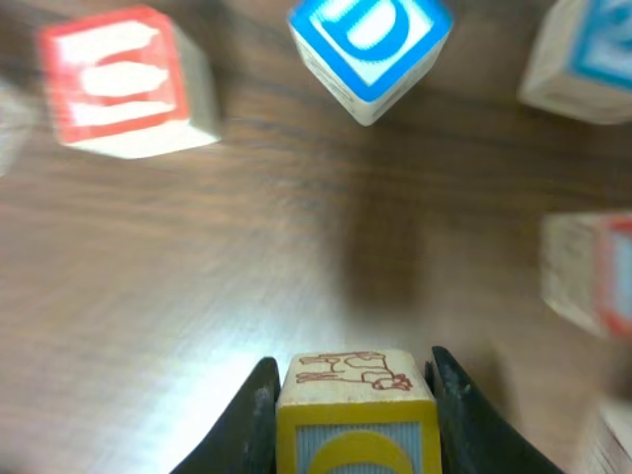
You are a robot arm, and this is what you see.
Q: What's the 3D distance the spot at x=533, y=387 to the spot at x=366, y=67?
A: approx. 4.6 in
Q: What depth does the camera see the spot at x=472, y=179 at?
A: approx. 5.4 in
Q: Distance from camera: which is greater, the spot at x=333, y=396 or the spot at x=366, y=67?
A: the spot at x=366, y=67
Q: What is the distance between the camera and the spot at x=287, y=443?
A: approx. 2.9 in
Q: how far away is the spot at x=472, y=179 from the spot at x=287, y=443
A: approx. 3.9 in
